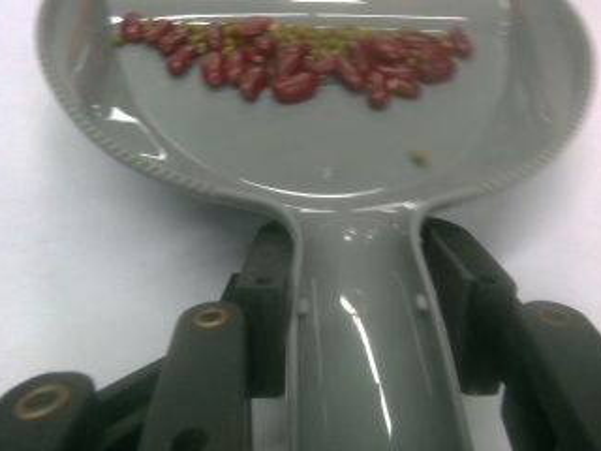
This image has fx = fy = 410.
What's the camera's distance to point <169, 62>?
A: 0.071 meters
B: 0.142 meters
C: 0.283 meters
B

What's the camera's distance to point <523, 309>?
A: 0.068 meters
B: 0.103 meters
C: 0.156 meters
A

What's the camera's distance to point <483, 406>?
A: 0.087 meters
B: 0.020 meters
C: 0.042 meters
A

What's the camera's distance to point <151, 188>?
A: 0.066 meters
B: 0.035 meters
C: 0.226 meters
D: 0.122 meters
D

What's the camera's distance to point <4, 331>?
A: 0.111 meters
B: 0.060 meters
A

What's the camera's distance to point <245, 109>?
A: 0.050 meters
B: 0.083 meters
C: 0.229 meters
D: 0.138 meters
D

